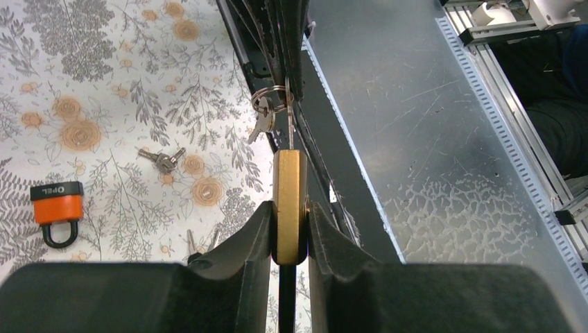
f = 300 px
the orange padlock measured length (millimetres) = 72
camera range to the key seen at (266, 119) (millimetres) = 166
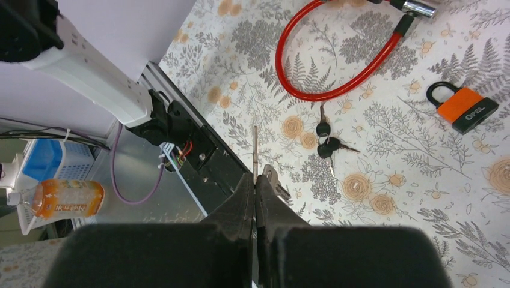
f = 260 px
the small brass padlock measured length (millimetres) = 71
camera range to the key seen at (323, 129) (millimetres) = 418
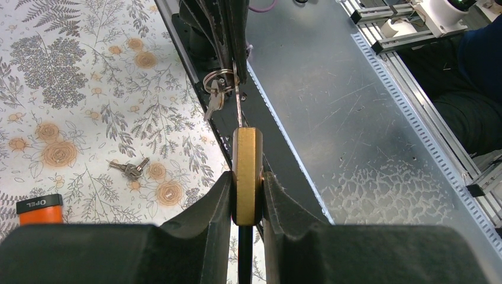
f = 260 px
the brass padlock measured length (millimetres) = 44
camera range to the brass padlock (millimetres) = 119
